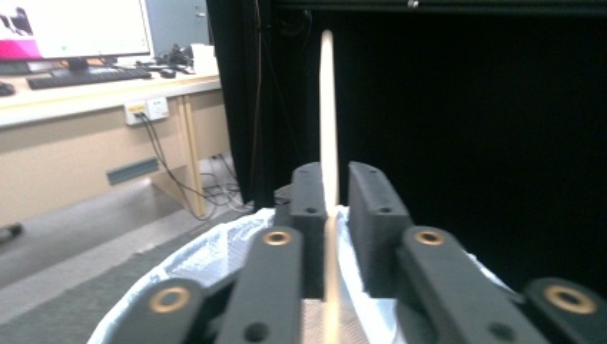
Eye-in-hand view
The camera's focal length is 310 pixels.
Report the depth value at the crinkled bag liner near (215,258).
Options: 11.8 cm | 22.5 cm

22.5 cm

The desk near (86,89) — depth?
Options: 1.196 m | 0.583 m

1.196 m

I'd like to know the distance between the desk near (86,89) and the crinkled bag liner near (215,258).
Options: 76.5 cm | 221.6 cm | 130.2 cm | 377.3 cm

130.2 cm

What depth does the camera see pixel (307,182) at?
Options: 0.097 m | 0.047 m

0.097 m

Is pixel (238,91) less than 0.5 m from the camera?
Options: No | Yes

No

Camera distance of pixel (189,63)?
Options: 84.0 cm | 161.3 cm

161.3 cm

